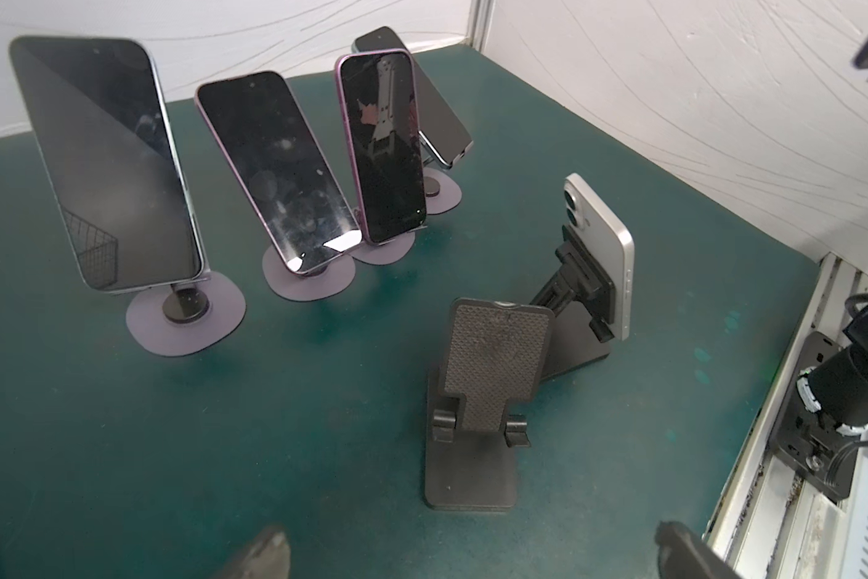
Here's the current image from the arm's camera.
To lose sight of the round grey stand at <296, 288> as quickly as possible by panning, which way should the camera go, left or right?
right

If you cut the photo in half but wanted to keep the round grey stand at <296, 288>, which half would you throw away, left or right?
right

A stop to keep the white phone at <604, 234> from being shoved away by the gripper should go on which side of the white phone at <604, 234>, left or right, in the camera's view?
right

